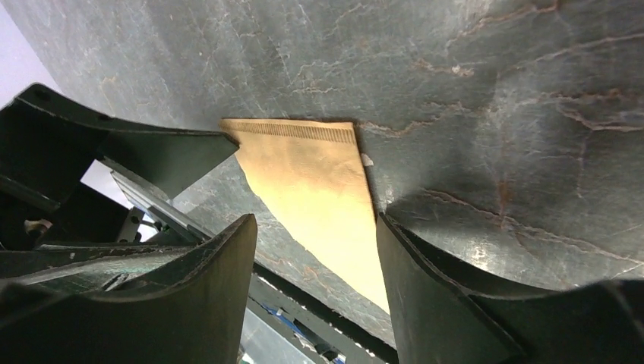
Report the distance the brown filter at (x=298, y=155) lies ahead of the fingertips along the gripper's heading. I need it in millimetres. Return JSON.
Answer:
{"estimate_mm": 35}
